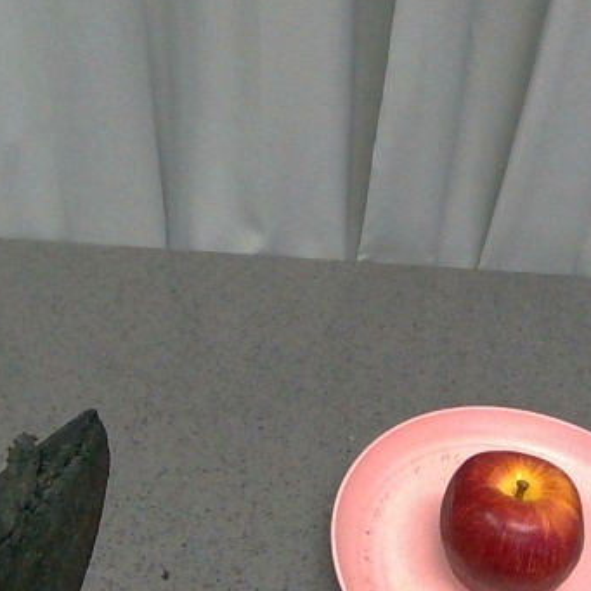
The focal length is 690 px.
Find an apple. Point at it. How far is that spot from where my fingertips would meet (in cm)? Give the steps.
Where the fingertips would meet: at (396, 436), depth ≈ 10.2 cm
Apple: at (510, 512), depth ≈ 36.1 cm
Forward = object depth − fingertip depth = 36.1 − 10.2 = 25.9 cm
Right of the fingertips ≈ 8.6 cm
Down from the fingertips ≈ 8.7 cm
Straight-line distance = √(forward² + right² + down²) = √(25.9² + 8.6² + 8.7²) = 28.6 cm
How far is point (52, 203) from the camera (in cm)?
71.1
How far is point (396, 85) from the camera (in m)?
0.619
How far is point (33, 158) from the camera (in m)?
0.684
